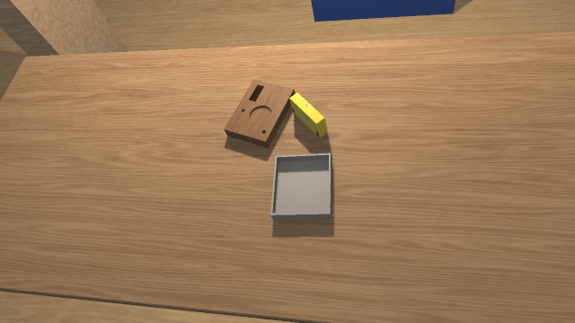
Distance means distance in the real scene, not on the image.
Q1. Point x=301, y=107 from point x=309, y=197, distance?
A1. 190 mm

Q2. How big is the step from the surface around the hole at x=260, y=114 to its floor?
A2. 4 mm

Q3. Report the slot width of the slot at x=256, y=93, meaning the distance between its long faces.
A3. 18 mm

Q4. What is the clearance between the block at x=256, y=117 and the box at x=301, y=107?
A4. 14 mm

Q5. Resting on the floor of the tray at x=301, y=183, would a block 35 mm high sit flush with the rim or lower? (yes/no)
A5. No

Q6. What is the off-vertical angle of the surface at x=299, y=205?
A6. 90 deg

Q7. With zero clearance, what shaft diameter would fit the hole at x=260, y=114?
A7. 50 mm

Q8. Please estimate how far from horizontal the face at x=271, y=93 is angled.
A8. 0 deg

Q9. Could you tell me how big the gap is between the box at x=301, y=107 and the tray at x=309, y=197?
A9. 51 mm

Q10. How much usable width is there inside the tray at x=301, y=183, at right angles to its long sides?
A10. 105 mm

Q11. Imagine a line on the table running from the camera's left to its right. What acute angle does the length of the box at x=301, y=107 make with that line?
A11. 53 deg

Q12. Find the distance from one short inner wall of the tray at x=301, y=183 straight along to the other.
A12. 122 mm

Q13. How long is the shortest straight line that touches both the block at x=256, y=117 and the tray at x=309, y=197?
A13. 40 mm

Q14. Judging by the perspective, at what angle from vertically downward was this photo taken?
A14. 32 deg

